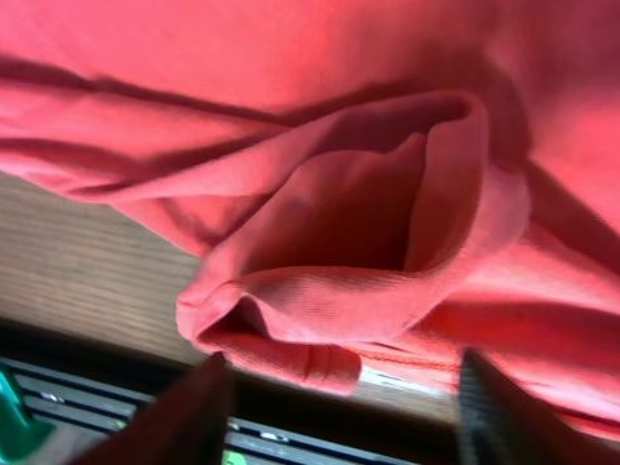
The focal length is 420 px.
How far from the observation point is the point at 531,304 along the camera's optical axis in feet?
0.47

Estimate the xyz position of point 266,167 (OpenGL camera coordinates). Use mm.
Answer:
(-14, 22, -140)

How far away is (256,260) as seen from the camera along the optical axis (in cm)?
14.4

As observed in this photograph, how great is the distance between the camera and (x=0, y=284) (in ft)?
0.80

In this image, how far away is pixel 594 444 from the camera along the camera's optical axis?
0.05m

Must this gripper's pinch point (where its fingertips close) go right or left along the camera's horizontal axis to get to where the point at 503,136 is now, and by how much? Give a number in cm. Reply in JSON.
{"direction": "right", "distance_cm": 5.1}

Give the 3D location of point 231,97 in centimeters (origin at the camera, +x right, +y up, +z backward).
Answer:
(-2.6, 4.6, -14.3)

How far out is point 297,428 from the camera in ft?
0.71

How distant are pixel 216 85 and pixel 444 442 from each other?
0.19 metres

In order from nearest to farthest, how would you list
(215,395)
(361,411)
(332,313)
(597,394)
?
1. (215,395)
2. (332,313)
3. (597,394)
4. (361,411)

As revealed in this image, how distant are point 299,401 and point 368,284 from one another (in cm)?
14.1

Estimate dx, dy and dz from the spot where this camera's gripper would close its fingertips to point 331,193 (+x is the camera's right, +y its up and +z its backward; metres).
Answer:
(0.000, 0.046, -0.033)

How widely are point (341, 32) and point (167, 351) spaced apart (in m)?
0.19

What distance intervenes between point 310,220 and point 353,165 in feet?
0.07

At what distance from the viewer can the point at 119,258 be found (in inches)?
8.05

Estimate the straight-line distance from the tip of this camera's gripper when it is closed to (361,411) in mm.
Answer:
130

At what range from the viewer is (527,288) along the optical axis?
134mm

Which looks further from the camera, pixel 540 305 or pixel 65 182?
pixel 65 182

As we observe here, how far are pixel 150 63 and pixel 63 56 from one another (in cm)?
3.4

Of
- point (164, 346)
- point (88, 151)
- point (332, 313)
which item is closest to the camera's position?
point (332, 313)

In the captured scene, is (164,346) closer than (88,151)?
No

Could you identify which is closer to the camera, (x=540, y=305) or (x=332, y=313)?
(x=332, y=313)

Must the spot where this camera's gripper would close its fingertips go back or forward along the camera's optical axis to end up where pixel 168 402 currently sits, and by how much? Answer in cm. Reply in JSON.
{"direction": "back", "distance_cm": 2.4}

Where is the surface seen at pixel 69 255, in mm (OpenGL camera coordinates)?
(-117, -11, -213)

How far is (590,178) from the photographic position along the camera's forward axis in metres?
0.12

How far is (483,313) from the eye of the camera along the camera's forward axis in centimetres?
15.0

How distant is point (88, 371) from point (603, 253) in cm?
25.6
